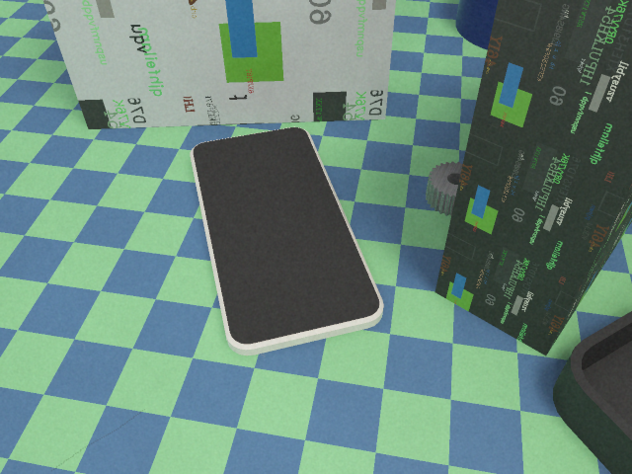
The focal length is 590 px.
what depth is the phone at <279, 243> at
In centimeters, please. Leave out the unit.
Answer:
31.6
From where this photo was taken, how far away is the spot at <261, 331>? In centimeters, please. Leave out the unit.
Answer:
27.7
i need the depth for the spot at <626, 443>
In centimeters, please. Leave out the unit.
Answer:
22.3
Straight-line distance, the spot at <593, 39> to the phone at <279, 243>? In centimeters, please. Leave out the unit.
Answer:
18.2
